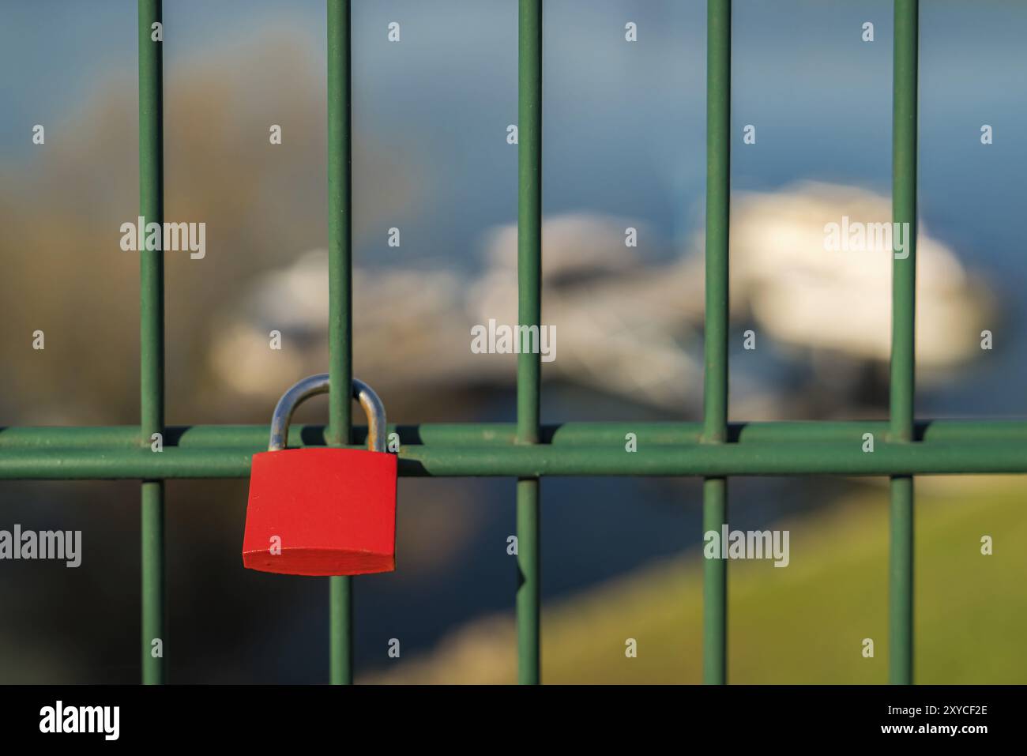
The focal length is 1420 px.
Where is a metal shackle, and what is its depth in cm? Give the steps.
Position in the image: (314, 390)
Opposite edges: (274, 410), (384, 411)
Apparent span = sqrt((384 - 274)^2 + (411 - 410)^2) = 110 px
Physical span: about 3.0 cm
Distance = focal length * physical span / apparent span = 1420 * 3.0 / 110 = 38.7 cm
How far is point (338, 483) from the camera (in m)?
0.376
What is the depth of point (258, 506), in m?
0.376
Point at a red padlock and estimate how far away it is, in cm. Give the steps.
Position in the image: (322, 498)
Opposite edges: (308, 574), (353, 381)
Apparent span = sqrt((353 - 308)^2 + (574 - 381)^2) = 198 px
Physical span: about 5.2 cm
Distance = focal length * physical span / apparent span = 1420 * 5.2 / 198 = 37.3 cm
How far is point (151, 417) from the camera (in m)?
0.400
